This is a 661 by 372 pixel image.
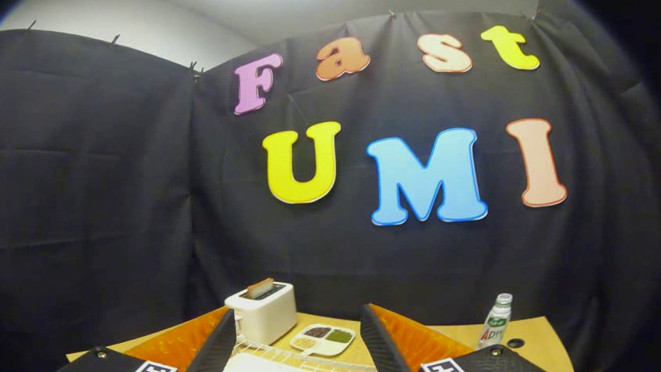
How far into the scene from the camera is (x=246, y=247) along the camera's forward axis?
0.982 metres

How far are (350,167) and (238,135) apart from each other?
0.566 meters

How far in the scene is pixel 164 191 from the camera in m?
1.005

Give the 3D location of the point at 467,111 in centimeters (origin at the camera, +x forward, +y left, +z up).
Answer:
(73.6, -46.0, 29.1)

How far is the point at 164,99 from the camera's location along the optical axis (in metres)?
1.030

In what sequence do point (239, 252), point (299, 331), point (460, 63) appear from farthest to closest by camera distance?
1. point (239, 252)
2. point (460, 63)
3. point (299, 331)

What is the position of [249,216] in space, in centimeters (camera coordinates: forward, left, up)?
(99.9, 32.8, -14.0)

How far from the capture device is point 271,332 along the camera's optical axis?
57.7 cm

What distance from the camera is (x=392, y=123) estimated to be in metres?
0.838

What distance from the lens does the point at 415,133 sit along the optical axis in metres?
0.800

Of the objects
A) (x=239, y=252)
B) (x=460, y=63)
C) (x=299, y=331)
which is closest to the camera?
(x=299, y=331)

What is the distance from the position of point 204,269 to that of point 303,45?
4.394ft

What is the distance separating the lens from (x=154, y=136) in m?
0.978

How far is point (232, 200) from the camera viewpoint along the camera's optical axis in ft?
3.419

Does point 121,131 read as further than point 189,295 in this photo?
No

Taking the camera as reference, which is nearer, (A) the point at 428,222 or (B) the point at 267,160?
(A) the point at 428,222

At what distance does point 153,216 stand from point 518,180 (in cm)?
139.7

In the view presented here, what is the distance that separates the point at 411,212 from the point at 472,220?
197 mm

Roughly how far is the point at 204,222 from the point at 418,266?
3.116 ft

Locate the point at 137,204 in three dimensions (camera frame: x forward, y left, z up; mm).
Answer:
(863, 812, -71)

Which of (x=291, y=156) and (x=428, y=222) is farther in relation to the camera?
(x=291, y=156)

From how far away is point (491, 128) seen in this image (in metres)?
0.696

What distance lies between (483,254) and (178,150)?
1.360m
